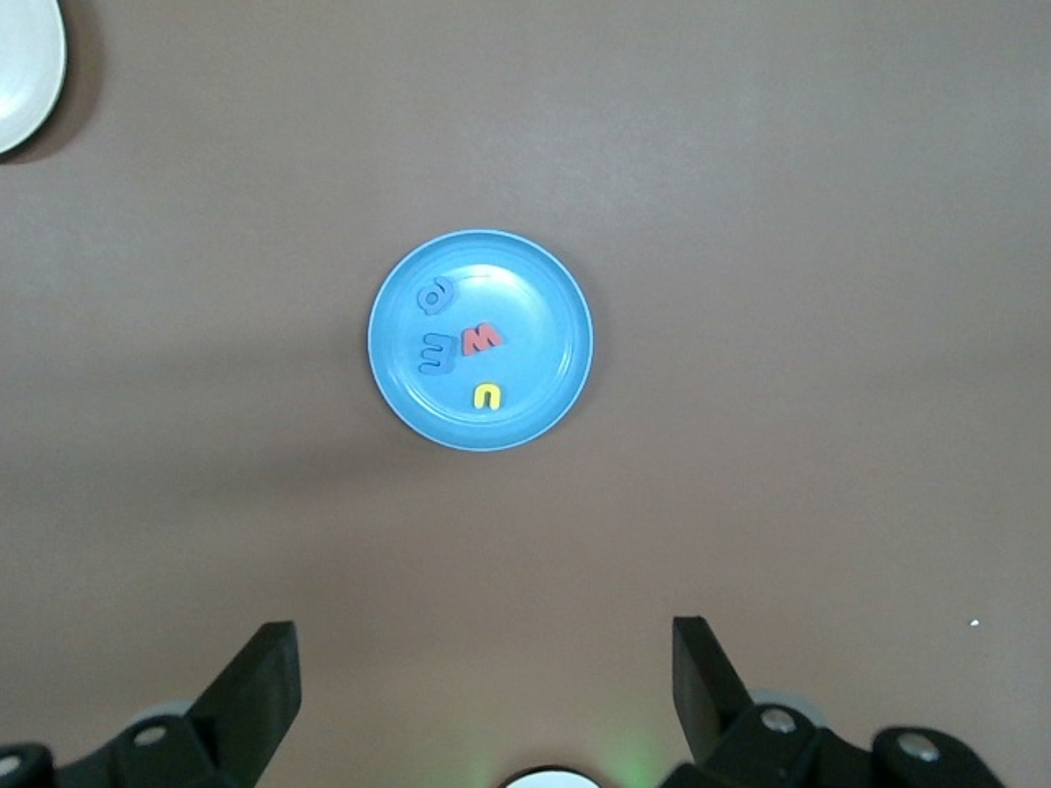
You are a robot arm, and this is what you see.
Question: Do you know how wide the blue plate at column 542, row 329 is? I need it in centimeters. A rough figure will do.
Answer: 20 cm

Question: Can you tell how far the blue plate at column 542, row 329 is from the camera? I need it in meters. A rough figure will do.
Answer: 0.58 m

